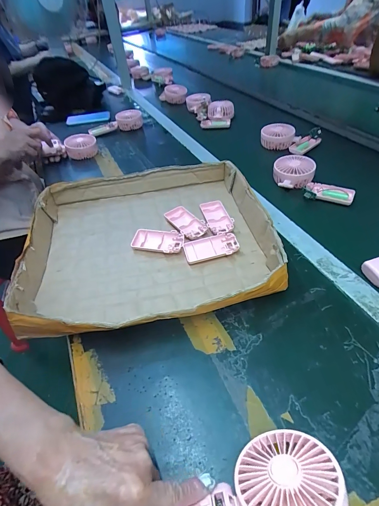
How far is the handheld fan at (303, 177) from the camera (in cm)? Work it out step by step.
Opposite edges: (273, 163), (354, 197)
True size ≈ 18.8 cm
Size in the image = √((354 - 273)² + (197 - 163)²) = 88 px
Focal length ≈ 280 px
Depth = focal length · true size / size in the image = 280 · 18.8 / 88 = 59.8 cm
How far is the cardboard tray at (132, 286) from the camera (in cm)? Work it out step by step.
Opposite edges: (5, 293), (285, 252)
True size ≈ 50.1 cm
Size in the image = √((285 - 5)² + (293 - 252)²) = 283 px
Depth = focal length · true size / size in the image = 280 · 50.1 / 283 = 49.6 cm
